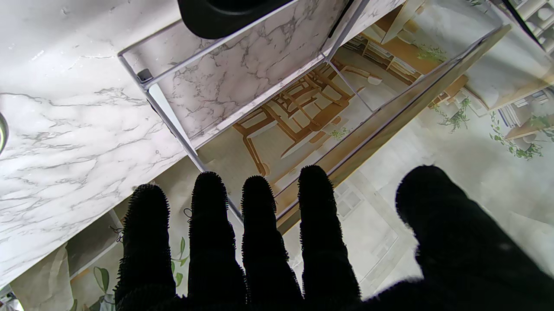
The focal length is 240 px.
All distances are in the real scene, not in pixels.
Q: How far is the spot at pixel x=88, y=82 to the spot at pixel x=189, y=43?
A: Around 9.0 centimetres.
Q: How far is the spot at pixel x=84, y=186 to the spot at pixel x=446, y=104?
A: Around 109.9 centimetres.
Q: How far is the spot at pixel x=291, y=53 to the spot at pixel x=87, y=99?
A: Around 31.8 centimetres.
Q: How much more distant from the viewpoint is the spot at pixel x=291, y=53 than the spot at pixel x=87, y=99?
A: Approximately 21.8 centimetres.
